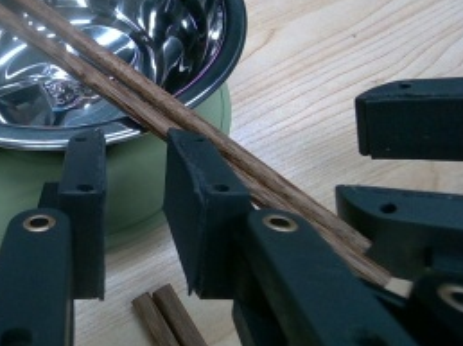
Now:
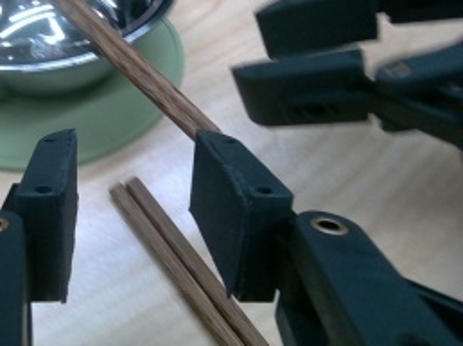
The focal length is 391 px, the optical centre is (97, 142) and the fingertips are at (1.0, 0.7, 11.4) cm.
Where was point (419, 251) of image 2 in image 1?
out of view
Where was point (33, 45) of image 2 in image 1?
[43, 85]
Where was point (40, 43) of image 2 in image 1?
[52, 81]
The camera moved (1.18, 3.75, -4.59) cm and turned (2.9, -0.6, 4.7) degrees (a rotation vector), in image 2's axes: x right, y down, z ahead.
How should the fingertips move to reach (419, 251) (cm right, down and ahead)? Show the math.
Match in image 1: out of view, so can't triangulate
Depth ≈ 15.3 cm
Right of the camera ≈ 12.7 cm
Down from the camera ≈ 4.4 cm
Offset = (right, down, depth) − fingertips = (12.7, 4.4, 15.3) − (1.0, 0.7, 11.4) = (11.7, 3.7, 3.9) cm
Is that point where the fingertips would close? no
